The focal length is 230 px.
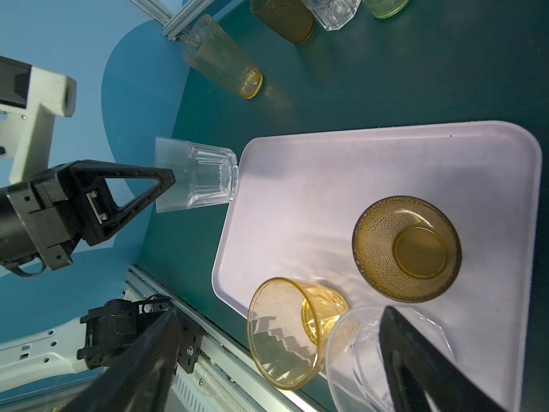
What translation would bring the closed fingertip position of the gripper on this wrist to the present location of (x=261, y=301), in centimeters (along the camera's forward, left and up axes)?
(15.2, 1.2, -4.8)

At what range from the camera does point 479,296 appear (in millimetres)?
204

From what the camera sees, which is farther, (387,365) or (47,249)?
(47,249)

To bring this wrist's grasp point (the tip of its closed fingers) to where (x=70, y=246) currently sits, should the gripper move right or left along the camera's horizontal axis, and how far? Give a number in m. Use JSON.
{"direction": "left", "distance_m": 0.162}

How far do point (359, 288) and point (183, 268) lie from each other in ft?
1.290

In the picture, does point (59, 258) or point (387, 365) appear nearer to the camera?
point (387, 365)

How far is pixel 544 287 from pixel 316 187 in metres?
0.225

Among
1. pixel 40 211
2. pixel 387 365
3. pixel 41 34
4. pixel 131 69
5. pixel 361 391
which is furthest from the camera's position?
pixel 131 69

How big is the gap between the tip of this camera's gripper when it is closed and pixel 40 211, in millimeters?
190

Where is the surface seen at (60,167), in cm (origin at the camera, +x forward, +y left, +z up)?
(18.5, 17.3, 2.9)

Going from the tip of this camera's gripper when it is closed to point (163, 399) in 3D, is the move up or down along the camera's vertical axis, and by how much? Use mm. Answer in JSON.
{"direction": "down", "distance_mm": 24}

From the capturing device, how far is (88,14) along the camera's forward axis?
57.2 centimetres

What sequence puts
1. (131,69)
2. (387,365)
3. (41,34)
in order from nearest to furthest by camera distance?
(387,365)
(41,34)
(131,69)

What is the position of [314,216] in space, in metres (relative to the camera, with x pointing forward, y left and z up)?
(0.323, -0.056, -0.012)

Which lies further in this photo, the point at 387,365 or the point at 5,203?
the point at 5,203

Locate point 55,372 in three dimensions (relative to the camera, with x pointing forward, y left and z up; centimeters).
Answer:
(34.2, 30.7, -21.7)

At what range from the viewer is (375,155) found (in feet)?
0.931

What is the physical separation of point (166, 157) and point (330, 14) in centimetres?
32.2

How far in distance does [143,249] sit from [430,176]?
714mm

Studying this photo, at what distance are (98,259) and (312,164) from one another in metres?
0.657

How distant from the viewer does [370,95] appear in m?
0.304

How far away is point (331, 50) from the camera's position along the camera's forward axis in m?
0.362

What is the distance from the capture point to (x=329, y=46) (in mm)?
368

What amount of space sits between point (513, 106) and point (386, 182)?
4.91 inches

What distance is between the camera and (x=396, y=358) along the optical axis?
87 mm

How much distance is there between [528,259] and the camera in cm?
18.5

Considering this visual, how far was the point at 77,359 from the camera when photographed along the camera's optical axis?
343 millimetres
